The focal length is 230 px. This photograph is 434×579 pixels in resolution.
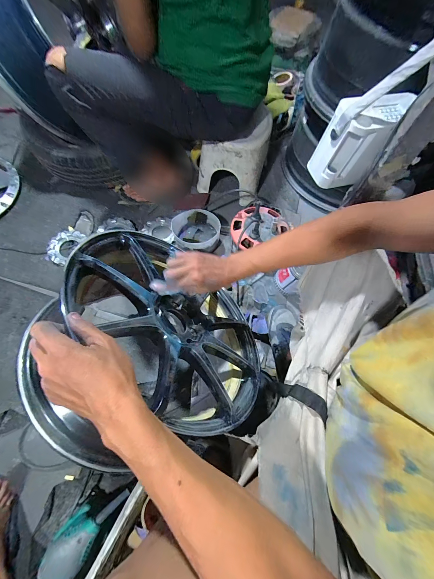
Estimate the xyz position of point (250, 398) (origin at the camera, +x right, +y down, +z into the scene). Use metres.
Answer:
(0.065, 0.209, 0.448)

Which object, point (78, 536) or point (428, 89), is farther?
point (78, 536)

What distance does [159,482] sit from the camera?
209 millimetres

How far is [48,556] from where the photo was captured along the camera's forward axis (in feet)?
1.471

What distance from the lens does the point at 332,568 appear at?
24.7 centimetres

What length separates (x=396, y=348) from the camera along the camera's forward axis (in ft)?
0.905

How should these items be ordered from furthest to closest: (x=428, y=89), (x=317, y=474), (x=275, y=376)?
1. (x=275, y=376)
2. (x=428, y=89)
3. (x=317, y=474)

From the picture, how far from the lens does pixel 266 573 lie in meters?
0.183

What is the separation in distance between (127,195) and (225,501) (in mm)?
964

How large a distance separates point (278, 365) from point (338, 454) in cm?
41.0

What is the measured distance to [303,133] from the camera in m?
0.818

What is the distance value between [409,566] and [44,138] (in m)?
1.169

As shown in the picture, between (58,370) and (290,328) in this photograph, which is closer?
(58,370)

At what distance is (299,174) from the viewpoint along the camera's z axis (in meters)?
0.930

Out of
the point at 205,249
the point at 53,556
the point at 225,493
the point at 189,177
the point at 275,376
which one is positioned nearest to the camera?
the point at 225,493

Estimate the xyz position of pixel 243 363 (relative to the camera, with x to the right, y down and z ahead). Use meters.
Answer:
(0.058, 0.158, 0.496)

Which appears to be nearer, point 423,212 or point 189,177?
point 423,212

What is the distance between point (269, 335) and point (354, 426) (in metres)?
0.433

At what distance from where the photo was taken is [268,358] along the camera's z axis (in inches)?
28.61

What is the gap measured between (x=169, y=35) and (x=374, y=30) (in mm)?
461

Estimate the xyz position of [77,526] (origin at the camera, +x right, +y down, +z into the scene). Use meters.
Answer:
(-0.285, 0.485, 0.475)

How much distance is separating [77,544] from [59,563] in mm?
34

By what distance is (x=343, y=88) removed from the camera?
2.125ft
